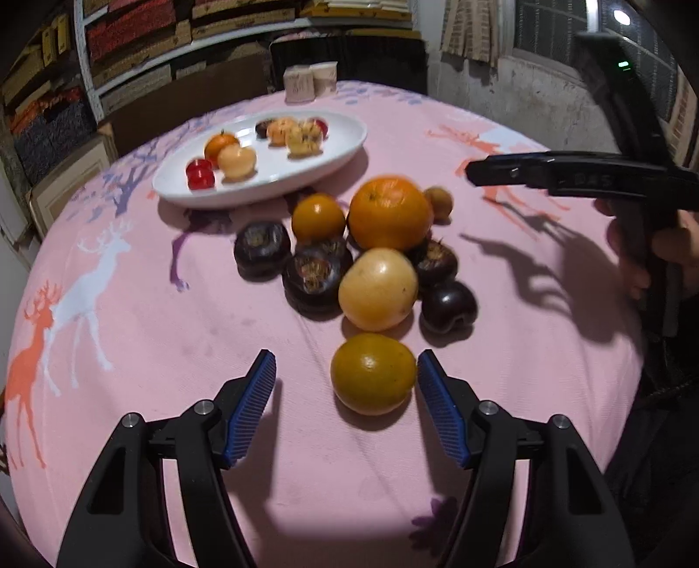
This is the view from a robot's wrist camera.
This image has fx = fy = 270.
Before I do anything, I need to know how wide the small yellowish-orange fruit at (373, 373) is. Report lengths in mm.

36 millimeters

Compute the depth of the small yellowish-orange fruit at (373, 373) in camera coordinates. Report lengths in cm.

10.0 centimeters

